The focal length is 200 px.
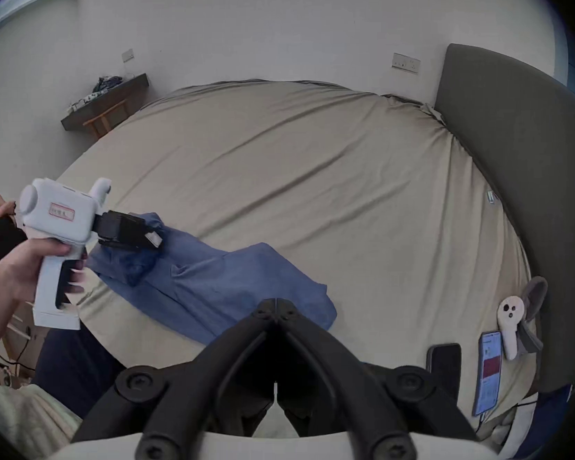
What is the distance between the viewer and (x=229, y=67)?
3.342 feet

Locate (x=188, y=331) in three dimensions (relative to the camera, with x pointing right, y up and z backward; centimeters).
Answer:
(-14.2, -15.0, -24.0)

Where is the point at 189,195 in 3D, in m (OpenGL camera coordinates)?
(-0.222, 0.077, -0.407)

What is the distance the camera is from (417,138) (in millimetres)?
600

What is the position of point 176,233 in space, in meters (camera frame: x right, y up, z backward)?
(-0.201, -0.008, -0.321)

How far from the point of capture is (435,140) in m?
0.607

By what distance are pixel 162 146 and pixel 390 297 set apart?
778 millimetres

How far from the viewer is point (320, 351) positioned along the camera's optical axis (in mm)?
65

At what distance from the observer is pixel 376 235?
34.5cm

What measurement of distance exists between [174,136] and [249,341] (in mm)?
767

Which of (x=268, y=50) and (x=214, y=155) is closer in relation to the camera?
(x=214, y=155)

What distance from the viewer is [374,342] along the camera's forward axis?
23.9 cm

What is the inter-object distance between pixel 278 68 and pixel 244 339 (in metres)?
1.424

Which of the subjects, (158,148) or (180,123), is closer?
(158,148)

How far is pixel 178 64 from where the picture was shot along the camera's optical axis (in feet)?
3.253

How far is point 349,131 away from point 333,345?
66.6 centimetres

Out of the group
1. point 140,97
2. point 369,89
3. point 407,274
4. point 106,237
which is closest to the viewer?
point 106,237

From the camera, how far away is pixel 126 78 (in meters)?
1.045

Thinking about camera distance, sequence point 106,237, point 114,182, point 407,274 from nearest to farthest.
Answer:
point 106,237, point 407,274, point 114,182

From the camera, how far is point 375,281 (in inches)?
11.56

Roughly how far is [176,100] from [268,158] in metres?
0.992

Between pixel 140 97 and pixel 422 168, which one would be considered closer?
pixel 422 168

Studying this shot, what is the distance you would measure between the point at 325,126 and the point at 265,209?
1.384 feet
